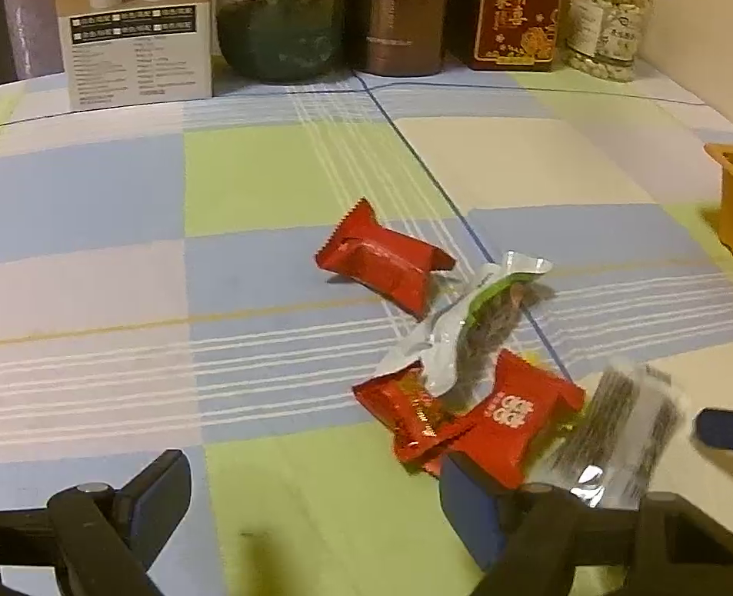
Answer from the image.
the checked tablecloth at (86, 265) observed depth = 30.2 centimeters
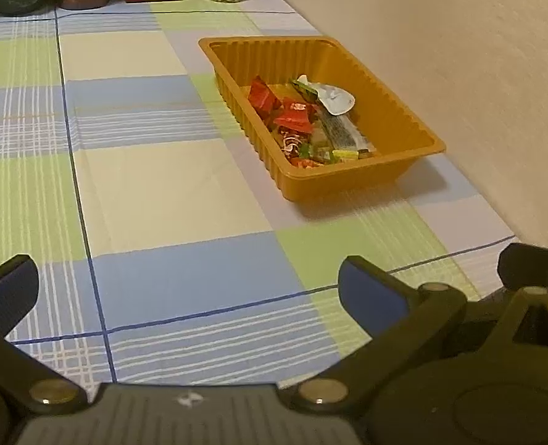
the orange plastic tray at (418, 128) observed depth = 51.9 centimeters
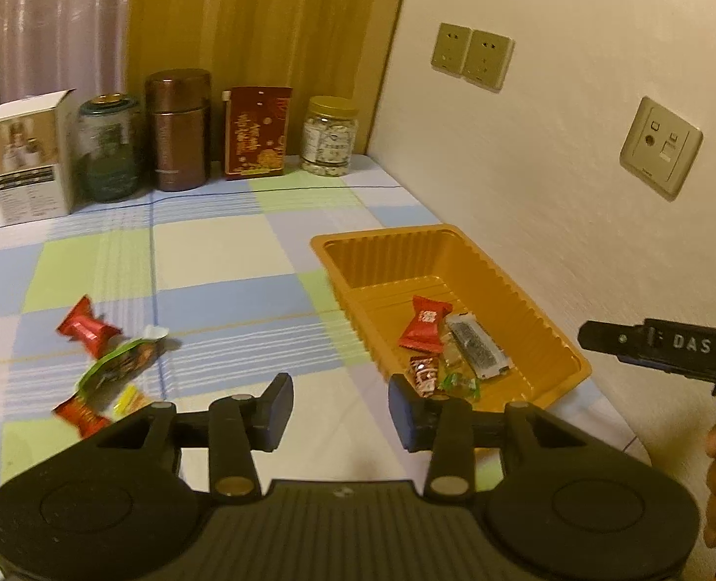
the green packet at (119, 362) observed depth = 27.3 centimeters
